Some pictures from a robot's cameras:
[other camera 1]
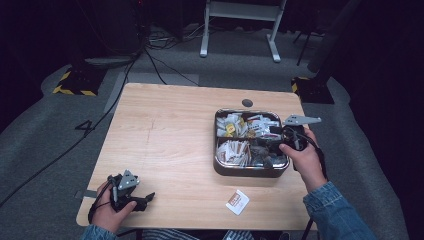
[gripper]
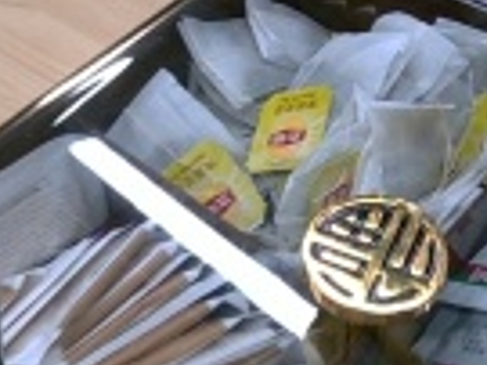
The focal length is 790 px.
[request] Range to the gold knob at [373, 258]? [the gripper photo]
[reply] 0.18m.
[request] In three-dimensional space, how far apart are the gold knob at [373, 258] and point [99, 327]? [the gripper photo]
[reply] 0.09m.
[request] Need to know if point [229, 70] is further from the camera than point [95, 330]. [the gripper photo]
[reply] Yep.
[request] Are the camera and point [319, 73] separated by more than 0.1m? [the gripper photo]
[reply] Yep.
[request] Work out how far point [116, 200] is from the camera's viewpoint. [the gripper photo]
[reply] 0.27m.
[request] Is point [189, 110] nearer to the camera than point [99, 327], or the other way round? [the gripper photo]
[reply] Point [99, 327].
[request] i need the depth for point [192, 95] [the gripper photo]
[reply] 0.28m.
